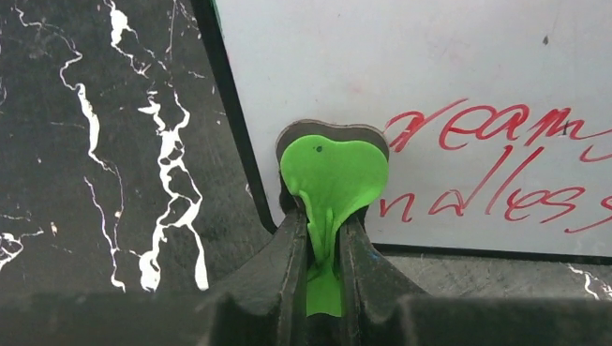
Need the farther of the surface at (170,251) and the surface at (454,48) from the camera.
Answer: surface at (170,251)
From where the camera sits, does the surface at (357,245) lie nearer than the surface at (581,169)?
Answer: yes
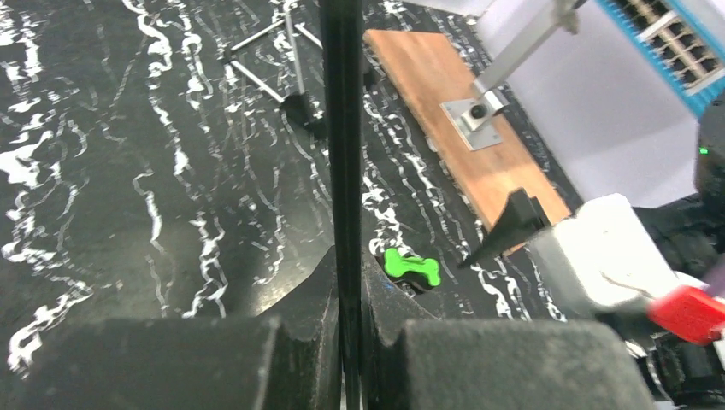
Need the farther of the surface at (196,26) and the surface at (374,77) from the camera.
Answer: surface at (374,77)
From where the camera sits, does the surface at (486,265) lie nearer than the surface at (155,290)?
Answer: no
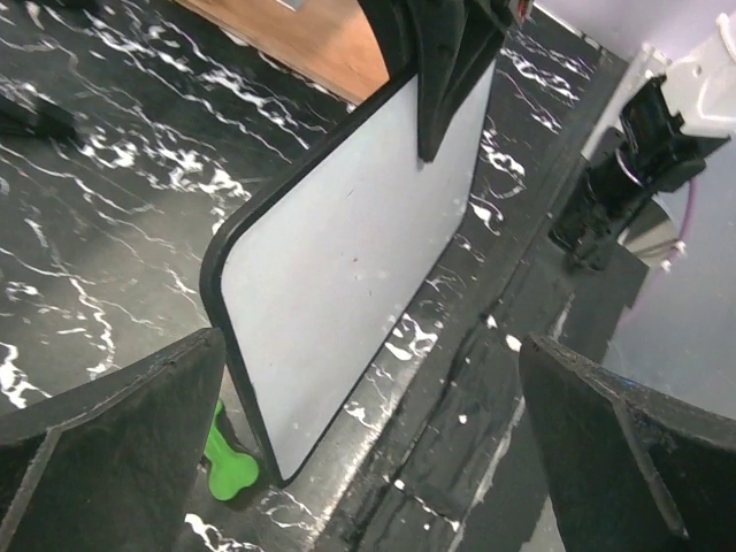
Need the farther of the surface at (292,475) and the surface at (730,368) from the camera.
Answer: surface at (730,368)
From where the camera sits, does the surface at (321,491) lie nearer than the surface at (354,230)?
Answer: no
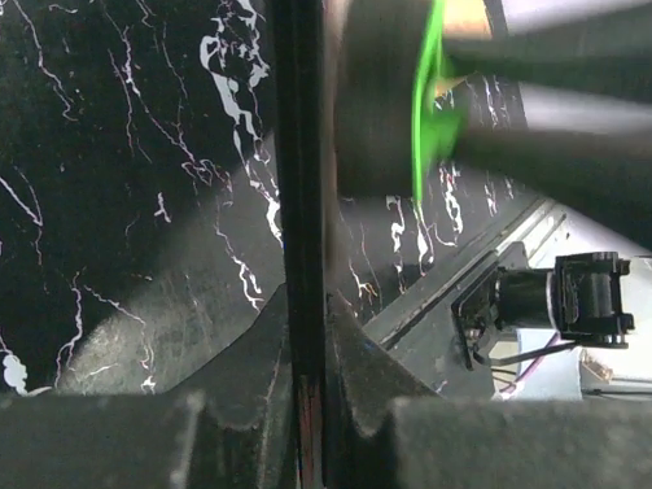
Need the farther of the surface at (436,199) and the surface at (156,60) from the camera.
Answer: surface at (436,199)
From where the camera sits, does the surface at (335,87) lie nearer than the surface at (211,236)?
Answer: yes
